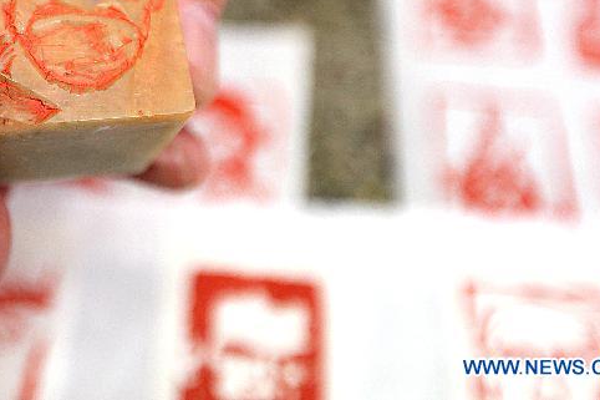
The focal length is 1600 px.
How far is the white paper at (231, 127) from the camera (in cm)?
31.7
